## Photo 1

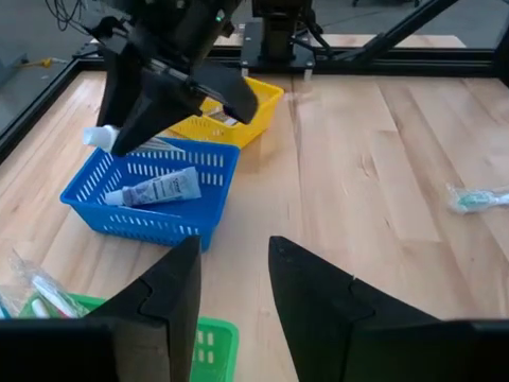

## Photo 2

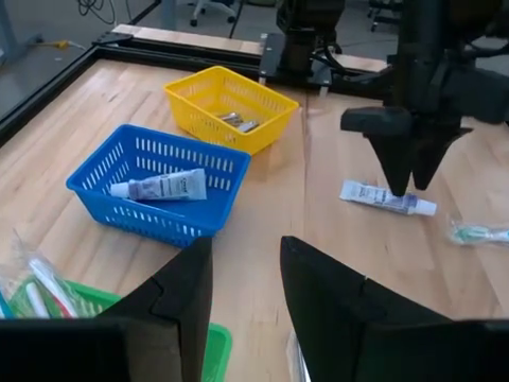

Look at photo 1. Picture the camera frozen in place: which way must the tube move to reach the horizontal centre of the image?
Right
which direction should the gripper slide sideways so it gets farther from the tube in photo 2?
Left
